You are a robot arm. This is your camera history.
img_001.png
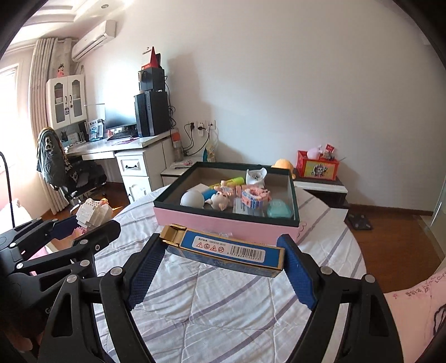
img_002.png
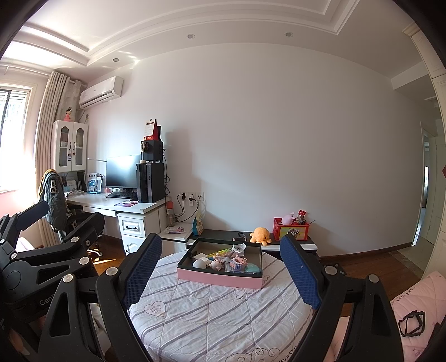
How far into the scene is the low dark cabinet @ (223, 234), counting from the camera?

167.6 centimeters

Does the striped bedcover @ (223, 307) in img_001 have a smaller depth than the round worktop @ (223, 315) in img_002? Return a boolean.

true

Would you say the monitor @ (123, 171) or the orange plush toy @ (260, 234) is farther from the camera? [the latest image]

the monitor

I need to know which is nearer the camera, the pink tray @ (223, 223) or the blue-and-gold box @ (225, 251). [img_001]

the blue-and-gold box

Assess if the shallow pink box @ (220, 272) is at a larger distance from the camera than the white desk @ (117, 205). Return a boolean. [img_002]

false

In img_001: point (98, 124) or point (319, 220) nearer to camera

point (319, 220)

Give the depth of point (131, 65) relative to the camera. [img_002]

169.2 centimeters

